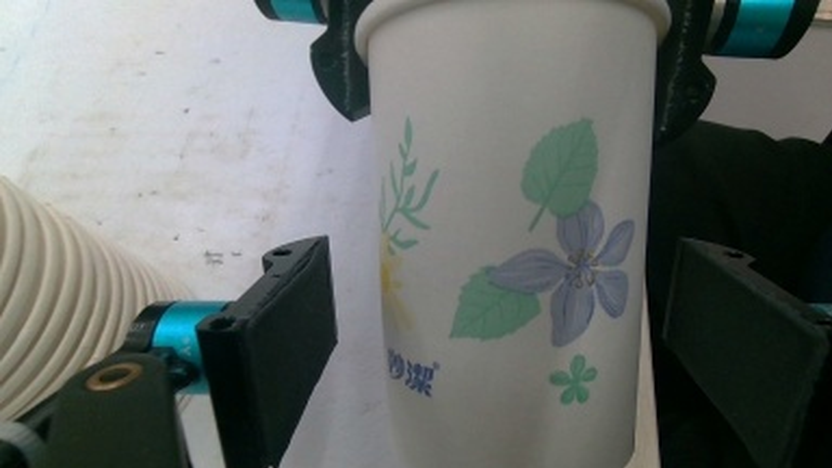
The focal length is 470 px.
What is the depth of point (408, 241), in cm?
8.1
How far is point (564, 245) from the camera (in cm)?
7.6
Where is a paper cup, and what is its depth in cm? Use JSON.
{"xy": [512, 81], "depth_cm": 7.0}
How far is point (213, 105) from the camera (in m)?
0.23
